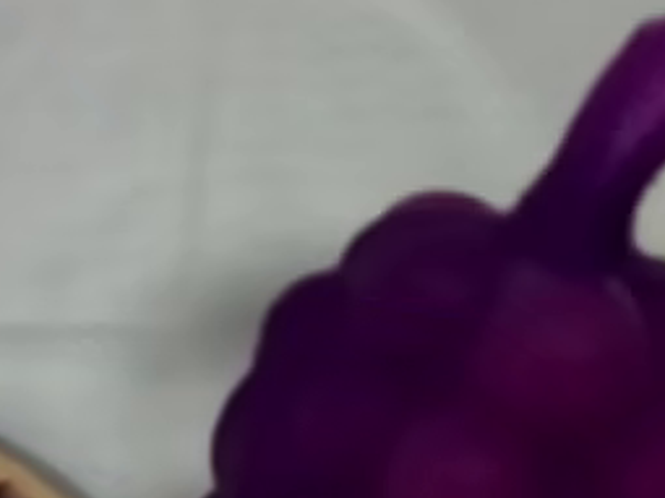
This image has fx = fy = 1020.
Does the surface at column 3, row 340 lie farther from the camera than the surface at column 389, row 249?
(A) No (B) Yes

(B) Yes

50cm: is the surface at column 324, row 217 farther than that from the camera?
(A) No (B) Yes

(A) No

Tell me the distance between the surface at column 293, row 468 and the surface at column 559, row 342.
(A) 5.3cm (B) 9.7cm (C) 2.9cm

(C) 2.9cm

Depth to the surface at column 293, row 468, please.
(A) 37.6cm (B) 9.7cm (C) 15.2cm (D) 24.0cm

(B) 9.7cm

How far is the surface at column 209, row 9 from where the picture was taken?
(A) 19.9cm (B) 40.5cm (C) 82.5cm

(B) 40.5cm

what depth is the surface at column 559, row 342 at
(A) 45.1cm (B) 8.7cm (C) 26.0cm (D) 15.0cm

(B) 8.7cm

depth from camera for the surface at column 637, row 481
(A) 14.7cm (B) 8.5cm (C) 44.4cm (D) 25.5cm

(B) 8.5cm

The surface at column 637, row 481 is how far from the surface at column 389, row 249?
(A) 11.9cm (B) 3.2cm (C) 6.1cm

(B) 3.2cm

